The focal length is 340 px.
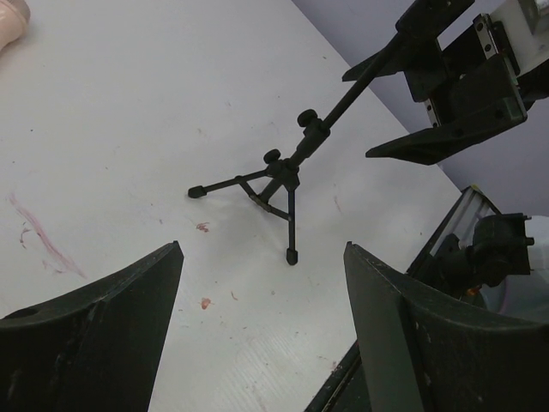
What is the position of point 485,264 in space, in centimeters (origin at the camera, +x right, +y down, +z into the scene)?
(29.6, 7.7, 47.0)

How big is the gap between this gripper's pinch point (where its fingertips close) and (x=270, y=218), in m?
0.317

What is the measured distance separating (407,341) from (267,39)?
710mm

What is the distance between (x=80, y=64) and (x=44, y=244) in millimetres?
257

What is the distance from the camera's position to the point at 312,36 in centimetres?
77.5

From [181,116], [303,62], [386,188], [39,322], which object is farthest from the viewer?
[303,62]

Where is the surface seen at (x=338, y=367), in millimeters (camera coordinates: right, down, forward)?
(75, 193, 409)

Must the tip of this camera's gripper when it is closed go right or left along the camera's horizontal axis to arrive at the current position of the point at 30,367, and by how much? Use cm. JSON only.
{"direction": "left", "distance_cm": 3.8}

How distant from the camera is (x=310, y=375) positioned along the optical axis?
38.5 centimetres

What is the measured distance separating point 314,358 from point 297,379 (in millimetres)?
34

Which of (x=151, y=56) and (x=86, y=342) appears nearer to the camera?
(x=86, y=342)

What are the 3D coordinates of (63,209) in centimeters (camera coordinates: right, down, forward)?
(-22.2, 0.0, 34.7)

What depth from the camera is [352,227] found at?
533 mm

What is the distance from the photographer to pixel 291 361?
0.382 meters

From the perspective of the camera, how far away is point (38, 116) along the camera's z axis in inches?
15.00

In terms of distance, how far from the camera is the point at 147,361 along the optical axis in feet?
0.368

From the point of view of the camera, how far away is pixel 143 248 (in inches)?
14.43

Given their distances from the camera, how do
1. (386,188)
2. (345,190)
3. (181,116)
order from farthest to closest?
(386,188)
(345,190)
(181,116)

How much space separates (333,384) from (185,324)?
18.9 centimetres

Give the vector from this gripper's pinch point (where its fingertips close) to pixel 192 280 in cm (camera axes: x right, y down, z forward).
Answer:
(-8.8, 6.0, 22.6)

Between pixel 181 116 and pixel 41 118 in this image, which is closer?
pixel 41 118

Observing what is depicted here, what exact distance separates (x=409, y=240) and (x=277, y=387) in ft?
1.146

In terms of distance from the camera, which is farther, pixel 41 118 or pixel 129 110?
pixel 129 110

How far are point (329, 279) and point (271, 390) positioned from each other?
165mm

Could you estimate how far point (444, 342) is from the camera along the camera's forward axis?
0.205ft

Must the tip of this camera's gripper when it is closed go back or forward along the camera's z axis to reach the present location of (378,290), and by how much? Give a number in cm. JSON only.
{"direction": "back", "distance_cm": 4.7}

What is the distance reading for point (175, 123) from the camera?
0.469 meters
